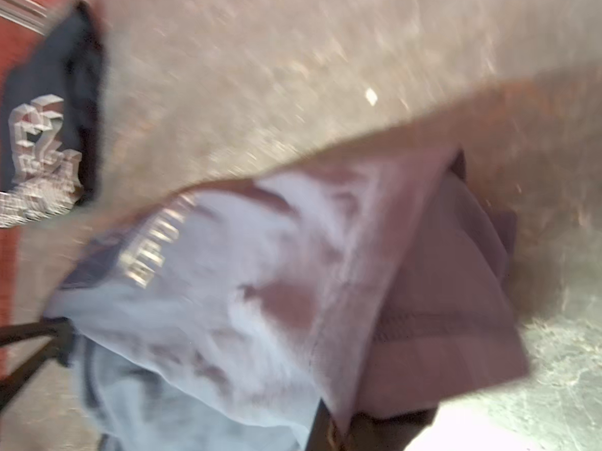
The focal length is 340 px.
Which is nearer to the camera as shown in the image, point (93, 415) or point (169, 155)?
point (93, 415)

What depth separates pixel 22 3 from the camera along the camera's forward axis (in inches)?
26.71

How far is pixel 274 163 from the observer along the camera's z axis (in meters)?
0.309

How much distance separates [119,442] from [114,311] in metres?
0.130

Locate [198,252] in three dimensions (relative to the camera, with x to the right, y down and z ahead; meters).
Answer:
(-0.081, 0.020, 0.287)

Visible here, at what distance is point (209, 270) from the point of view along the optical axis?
0.278 m

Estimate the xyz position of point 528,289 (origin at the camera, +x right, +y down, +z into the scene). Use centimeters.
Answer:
(13.1, 3.4, 18.6)

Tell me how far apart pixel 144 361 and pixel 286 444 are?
0.131 metres

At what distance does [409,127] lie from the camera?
236 millimetres

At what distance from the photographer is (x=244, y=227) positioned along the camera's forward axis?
263 millimetres

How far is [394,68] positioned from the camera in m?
0.246

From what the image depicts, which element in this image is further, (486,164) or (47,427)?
(47,427)

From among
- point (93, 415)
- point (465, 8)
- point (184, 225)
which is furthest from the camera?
point (93, 415)

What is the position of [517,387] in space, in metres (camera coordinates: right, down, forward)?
(0.124, 0.087, 0.186)

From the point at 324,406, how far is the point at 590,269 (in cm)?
17.1

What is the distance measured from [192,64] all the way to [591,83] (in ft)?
1.203

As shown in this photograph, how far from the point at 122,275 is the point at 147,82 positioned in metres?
0.245

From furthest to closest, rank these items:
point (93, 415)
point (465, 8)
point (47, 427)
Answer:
point (47, 427), point (93, 415), point (465, 8)

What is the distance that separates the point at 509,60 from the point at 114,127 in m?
0.473

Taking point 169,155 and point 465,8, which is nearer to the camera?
point 465,8

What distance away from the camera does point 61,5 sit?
0.636m

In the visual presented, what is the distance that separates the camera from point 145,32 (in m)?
0.456

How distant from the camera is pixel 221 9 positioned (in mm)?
371
